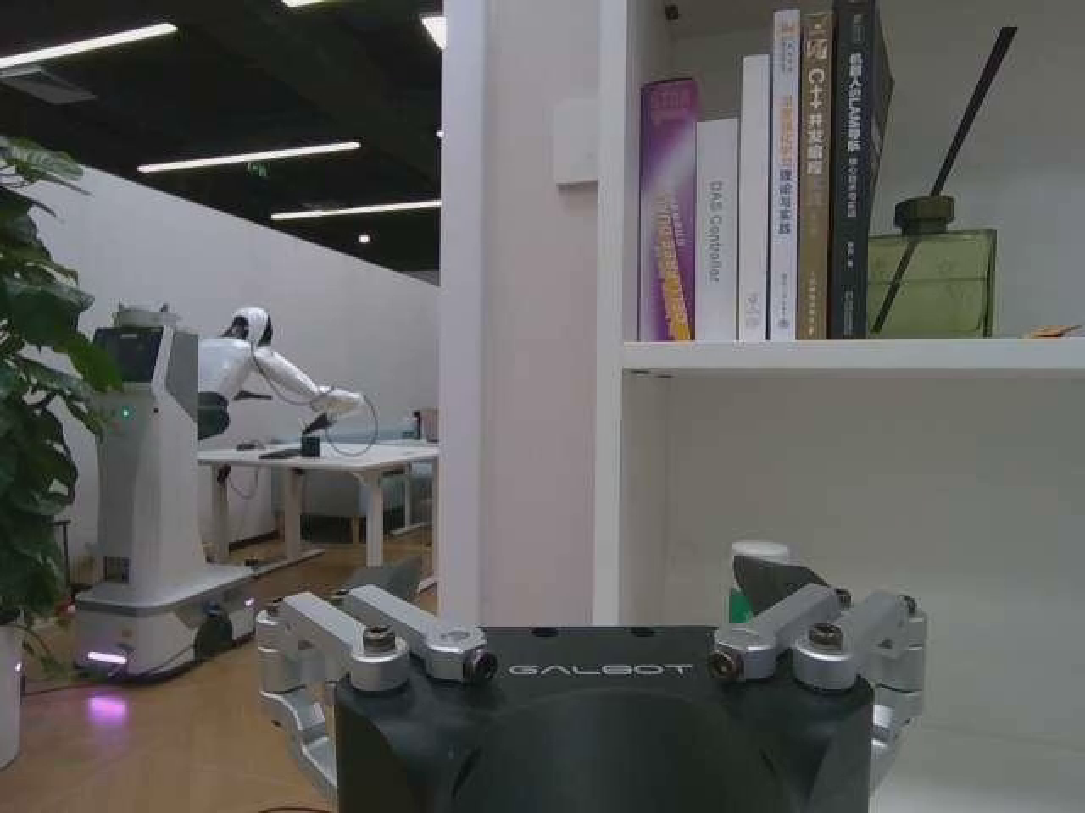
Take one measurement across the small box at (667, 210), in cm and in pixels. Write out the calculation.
Physical size ≈ 3.9 cm
Opposite edges: (641, 210), (694, 211)
Size in the image = √((694 - 641)² + (211 - 210)²) = 53 px
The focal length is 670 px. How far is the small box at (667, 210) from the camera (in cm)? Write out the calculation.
Distance from the camera = focal length × physical size / size in the image = 670 × 3.9 / 53 = 49.3 cm
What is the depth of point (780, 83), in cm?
46.8
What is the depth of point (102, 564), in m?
2.318
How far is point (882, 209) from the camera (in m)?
0.618
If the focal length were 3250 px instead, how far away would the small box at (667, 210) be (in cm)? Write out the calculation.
Distance from the camera = focal length × physical size / size in the image = 3250 × 3.9 / 53 = 239.2 cm
